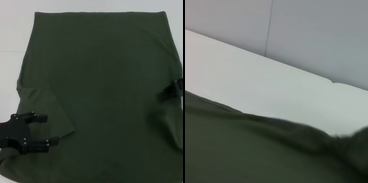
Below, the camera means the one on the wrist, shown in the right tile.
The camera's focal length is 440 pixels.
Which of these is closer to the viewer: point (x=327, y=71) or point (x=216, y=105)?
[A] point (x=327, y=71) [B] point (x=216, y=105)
[B]
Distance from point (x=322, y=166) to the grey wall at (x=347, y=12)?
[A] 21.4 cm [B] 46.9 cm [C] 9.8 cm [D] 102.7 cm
[B]
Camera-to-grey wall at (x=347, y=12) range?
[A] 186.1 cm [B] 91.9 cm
[B]
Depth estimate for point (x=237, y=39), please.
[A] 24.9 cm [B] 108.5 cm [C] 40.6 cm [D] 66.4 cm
[B]
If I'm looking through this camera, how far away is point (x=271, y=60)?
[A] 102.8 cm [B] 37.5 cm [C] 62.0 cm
[A]
